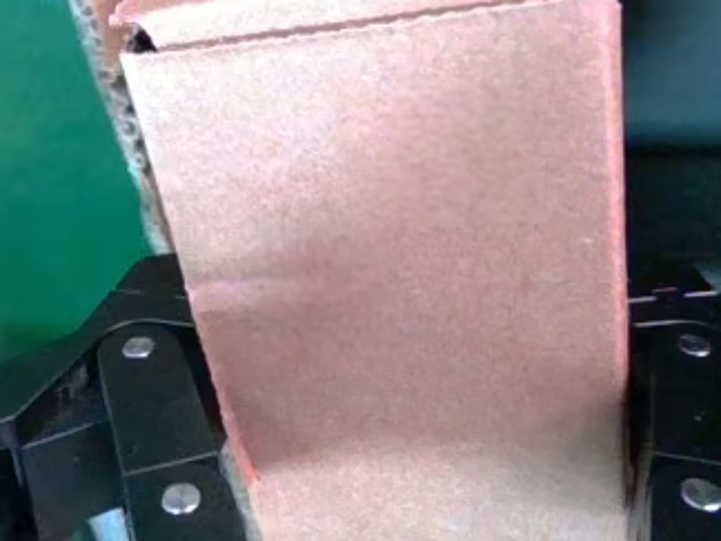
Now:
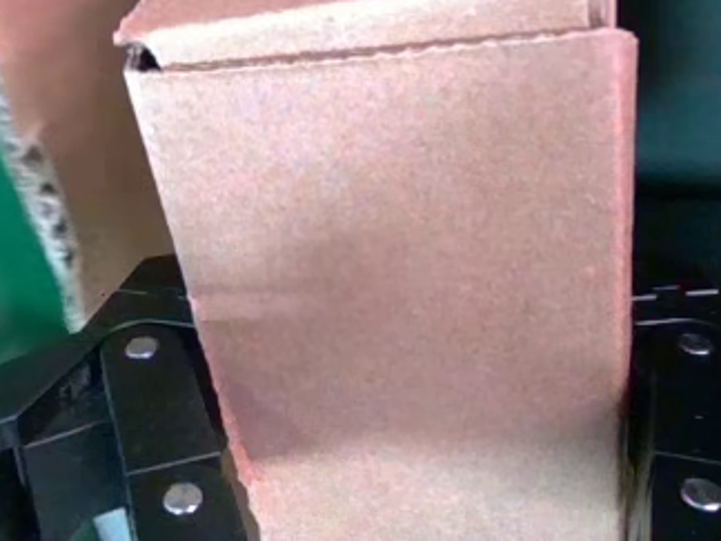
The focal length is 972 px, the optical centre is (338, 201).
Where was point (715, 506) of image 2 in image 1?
on the gripper
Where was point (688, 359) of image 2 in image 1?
on the gripper
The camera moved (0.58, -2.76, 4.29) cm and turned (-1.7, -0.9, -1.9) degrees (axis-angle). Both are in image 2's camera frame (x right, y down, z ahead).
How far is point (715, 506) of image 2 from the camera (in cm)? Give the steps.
Match in image 1: it moves with the camera, so can't triangulate
Estimated depth ≈ 9.8 cm
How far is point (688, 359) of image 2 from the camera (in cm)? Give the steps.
Match in image 1: it moves with the camera, so can't triangulate
Estimated depth ≈ 12.6 cm
